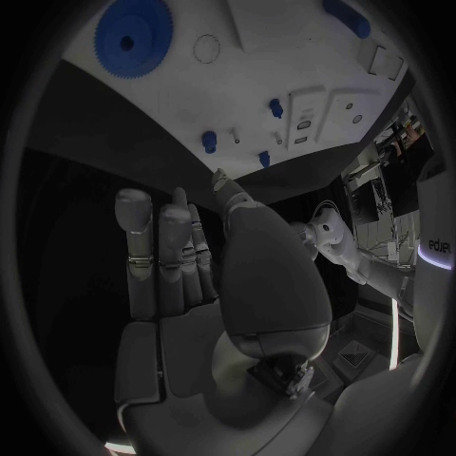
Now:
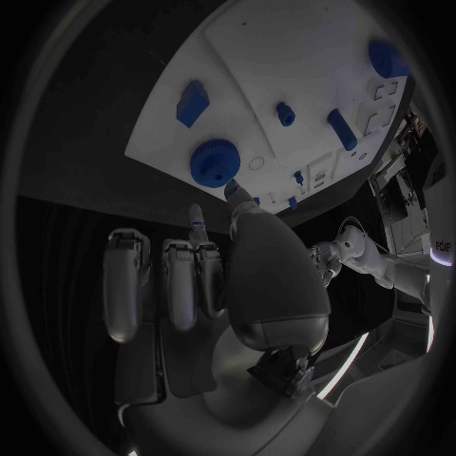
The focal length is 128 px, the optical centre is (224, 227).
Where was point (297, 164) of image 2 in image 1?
[276, 84]
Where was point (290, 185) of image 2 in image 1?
[263, 123]
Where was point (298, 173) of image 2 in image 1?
[276, 101]
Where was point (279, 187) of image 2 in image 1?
[247, 122]
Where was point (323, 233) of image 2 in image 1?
[292, 221]
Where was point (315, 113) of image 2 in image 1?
out of view
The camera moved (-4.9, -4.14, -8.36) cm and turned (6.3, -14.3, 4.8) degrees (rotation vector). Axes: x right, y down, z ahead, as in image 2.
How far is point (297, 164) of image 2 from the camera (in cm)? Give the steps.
In image 1: (276, 84)
Lens distortion: too large to triangulate
Estimated depth ≈ 18.5 cm
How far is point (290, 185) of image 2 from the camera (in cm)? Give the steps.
In image 1: (263, 123)
Lens distortion: too large to triangulate
Estimated depth ≈ 24.4 cm
